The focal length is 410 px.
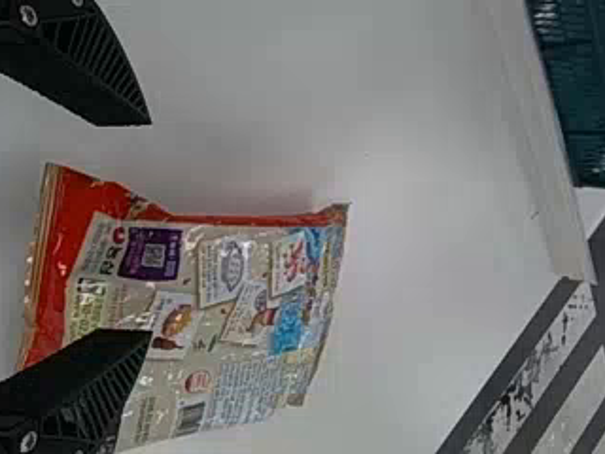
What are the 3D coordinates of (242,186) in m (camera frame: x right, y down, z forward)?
(-0.043, -0.029, 0.294)

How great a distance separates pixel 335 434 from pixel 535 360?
2.350 meters

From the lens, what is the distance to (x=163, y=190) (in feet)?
0.867

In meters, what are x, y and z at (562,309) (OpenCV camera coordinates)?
(1.478, 0.469, 2.348)

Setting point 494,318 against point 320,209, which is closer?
point 320,209

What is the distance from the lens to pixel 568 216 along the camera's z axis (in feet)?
1.652

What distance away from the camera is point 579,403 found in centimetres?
281.5

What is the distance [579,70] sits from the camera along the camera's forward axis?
1.358 ft

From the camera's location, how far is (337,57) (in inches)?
12.30

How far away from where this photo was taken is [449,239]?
1.424 feet

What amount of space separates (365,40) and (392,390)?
0.343 metres

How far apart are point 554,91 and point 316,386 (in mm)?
401

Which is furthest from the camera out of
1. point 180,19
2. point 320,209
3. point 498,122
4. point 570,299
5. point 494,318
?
point 570,299

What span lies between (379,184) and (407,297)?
12.8 centimetres

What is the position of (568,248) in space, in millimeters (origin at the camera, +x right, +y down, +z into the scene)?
(348, 29, 541)

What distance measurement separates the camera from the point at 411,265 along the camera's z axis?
41.0 centimetres

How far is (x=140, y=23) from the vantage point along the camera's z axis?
0.236m

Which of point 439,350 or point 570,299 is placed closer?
point 439,350

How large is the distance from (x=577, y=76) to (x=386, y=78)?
0.227 metres

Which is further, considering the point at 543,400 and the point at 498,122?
the point at 543,400

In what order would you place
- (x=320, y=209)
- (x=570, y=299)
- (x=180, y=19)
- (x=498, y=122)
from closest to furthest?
(x=180, y=19), (x=320, y=209), (x=498, y=122), (x=570, y=299)

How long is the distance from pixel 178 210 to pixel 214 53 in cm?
10.5

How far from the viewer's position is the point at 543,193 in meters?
0.497
